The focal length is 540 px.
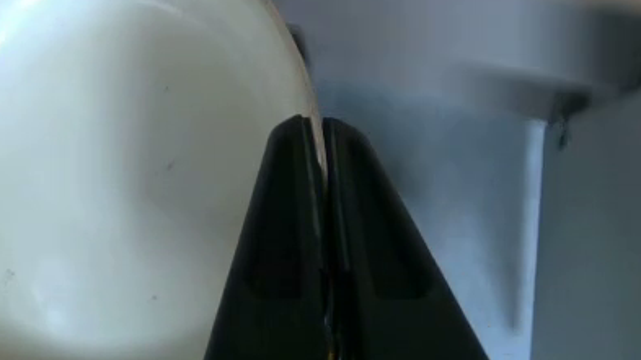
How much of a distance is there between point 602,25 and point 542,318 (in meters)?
0.409

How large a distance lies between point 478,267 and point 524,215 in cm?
12.1

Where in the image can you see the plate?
(67, 137)

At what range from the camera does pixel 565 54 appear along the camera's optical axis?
0.604 m

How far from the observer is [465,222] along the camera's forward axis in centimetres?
97.5

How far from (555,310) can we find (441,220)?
27.9 cm

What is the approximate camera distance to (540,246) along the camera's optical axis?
0.807m

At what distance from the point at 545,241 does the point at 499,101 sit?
0.796 feet

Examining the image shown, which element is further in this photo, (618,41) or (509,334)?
(509,334)

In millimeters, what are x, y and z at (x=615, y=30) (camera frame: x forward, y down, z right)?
(598, -164, 320)

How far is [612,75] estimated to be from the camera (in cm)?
60.3

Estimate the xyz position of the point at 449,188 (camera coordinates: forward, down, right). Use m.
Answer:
(0.971, 0.013, 0.226)

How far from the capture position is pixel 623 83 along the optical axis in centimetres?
59.8

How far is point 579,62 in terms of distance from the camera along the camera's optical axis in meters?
0.606

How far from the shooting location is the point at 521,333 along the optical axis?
0.983m

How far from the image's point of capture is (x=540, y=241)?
808 mm

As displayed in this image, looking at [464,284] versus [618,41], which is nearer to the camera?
[618,41]
